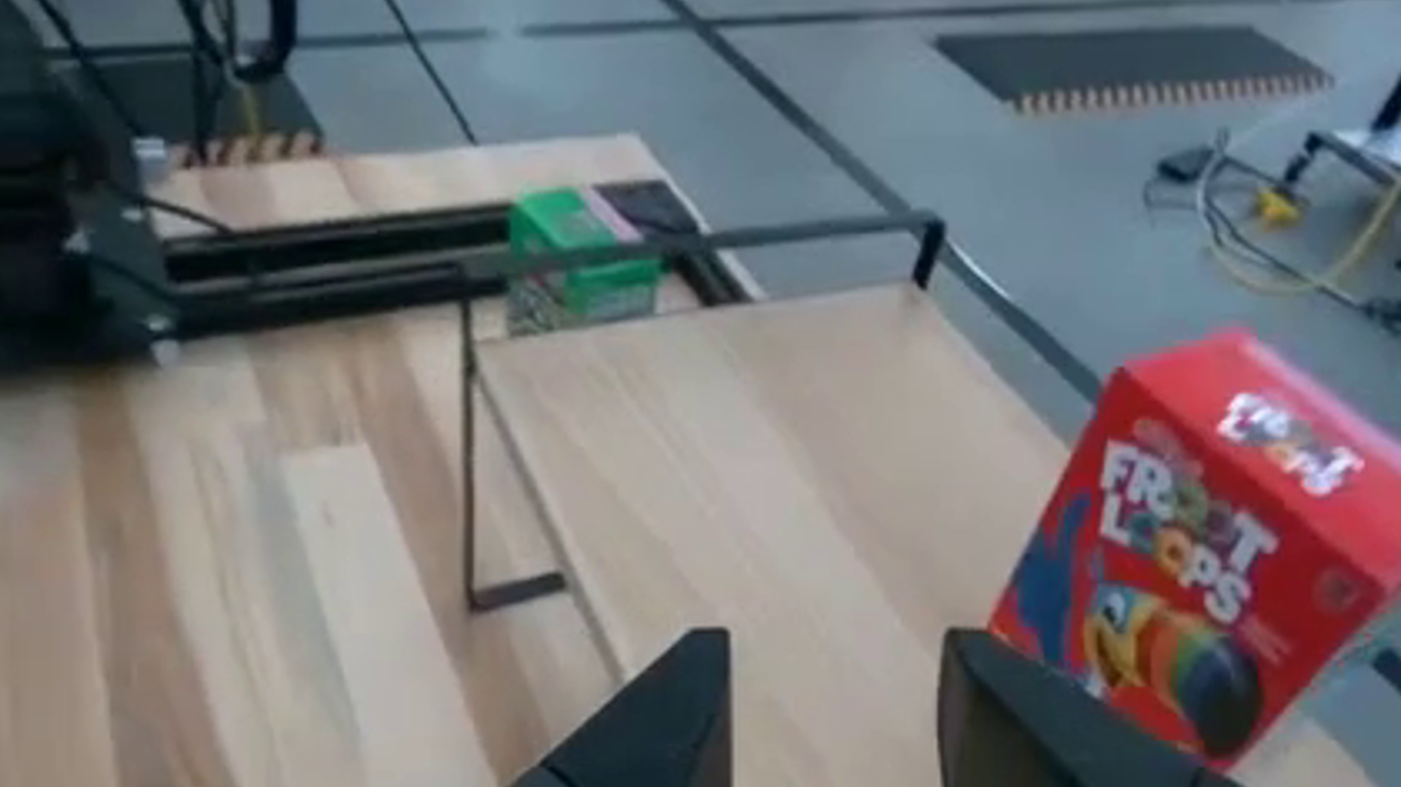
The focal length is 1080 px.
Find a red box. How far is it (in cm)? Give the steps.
Location: (1252, 521)
Endpoints: (1076, 450), (1345, 642)
Size in the image = √((1345 - 1076)² + (642 - 450)²) = 330 px
Real size ≈ 7.0 cm
Depth = focal length × real size / size in the image = 1080 × 7.0 / 330 = 22.9 cm
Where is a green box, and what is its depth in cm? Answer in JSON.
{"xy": [565, 218], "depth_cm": 51.2}
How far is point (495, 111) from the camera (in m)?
2.572
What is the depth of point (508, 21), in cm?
293.8
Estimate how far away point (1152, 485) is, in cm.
23.9
